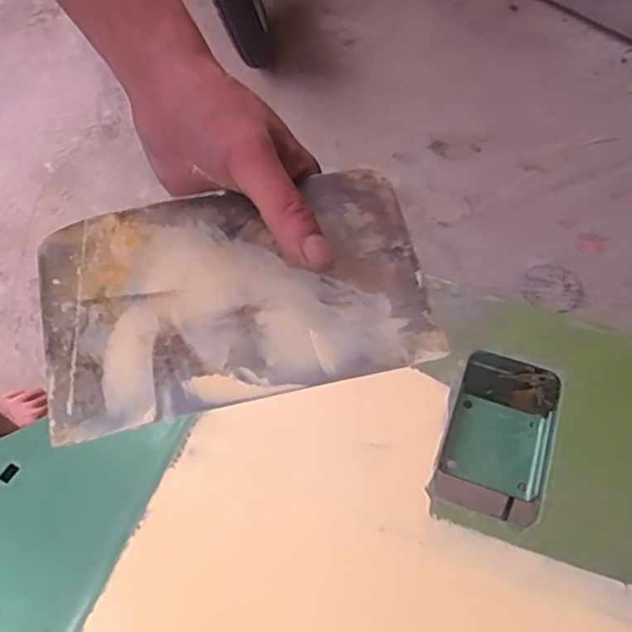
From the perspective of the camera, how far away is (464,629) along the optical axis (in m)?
0.46

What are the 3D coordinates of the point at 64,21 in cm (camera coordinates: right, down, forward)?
(-56.5, -66.1, 142.0)

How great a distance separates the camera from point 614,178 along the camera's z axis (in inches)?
42.21

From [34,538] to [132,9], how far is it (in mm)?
398

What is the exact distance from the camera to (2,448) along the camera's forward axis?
0.54 meters

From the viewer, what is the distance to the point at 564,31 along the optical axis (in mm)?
1361

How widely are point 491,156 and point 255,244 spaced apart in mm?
1029

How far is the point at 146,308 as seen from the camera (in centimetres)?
28.4

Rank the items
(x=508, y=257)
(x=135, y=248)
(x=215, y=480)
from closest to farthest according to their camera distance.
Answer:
(x=135, y=248) → (x=215, y=480) → (x=508, y=257)

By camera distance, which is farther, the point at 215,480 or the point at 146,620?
the point at 215,480

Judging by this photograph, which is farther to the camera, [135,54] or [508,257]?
[508,257]

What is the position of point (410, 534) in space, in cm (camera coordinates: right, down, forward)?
(7.2, 16.6, 49.1)

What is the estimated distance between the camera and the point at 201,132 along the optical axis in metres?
0.29

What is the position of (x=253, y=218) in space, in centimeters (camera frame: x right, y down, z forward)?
(-3.0, -4.6, 30.2)

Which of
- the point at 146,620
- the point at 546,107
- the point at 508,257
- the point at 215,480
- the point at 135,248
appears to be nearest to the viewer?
the point at 135,248

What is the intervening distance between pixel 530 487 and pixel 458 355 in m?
0.13

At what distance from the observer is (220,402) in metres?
0.27

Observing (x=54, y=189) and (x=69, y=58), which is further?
(x=69, y=58)

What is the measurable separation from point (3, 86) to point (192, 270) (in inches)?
51.40

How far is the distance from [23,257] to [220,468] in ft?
2.30

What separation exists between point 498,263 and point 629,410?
0.54m

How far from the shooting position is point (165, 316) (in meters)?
0.28

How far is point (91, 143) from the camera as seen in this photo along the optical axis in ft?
3.96
